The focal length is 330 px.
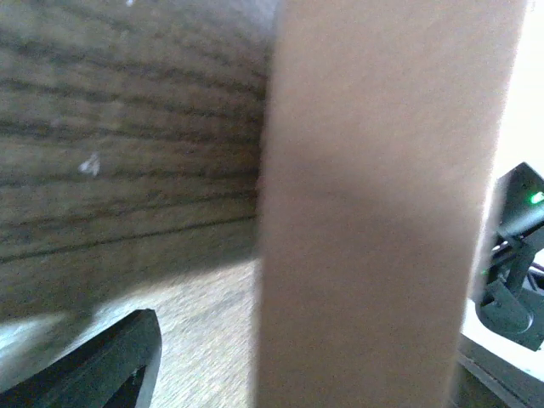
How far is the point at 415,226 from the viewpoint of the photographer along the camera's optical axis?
5.0cm

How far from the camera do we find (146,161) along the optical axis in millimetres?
105

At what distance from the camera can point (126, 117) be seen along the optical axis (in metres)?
0.096

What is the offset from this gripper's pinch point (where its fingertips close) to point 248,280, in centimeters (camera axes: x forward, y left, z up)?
(7.9, 1.5, -0.4)

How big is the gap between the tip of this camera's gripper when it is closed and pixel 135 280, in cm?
4.9

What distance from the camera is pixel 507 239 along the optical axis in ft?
1.050

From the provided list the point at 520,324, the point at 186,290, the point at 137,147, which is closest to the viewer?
the point at 137,147

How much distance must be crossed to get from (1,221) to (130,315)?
36 millimetres

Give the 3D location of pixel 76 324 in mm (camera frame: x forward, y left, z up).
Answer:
(92, 55, -33)

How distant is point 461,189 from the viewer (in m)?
0.048

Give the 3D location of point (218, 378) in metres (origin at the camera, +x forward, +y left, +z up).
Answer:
(0.162, 0.028, -0.084)

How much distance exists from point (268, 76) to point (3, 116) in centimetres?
11.4

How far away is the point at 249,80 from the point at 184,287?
0.304 ft

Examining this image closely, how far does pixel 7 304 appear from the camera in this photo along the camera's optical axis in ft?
0.249

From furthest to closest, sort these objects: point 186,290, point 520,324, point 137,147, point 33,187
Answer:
1. point 520,324
2. point 186,290
3. point 137,147
4. point 33,187

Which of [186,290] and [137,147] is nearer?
[137,147]

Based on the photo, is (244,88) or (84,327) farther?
(244,88)

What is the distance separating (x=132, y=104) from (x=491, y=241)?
36.3cm

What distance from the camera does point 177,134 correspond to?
0.115 metres

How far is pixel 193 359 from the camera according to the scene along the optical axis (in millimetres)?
142

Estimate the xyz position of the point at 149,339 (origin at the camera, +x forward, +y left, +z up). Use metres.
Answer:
(0.088, 0.034, -0.035)

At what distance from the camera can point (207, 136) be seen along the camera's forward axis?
128mm

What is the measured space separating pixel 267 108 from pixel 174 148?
0.213 ft

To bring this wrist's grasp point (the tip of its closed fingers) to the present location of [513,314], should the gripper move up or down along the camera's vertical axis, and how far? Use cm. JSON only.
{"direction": "down", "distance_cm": 6.8}

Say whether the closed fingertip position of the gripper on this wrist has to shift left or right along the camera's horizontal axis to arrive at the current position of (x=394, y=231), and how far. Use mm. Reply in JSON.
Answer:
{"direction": "right", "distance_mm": 18}

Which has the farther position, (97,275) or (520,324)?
(520,324)

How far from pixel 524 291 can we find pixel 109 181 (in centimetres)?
36.9
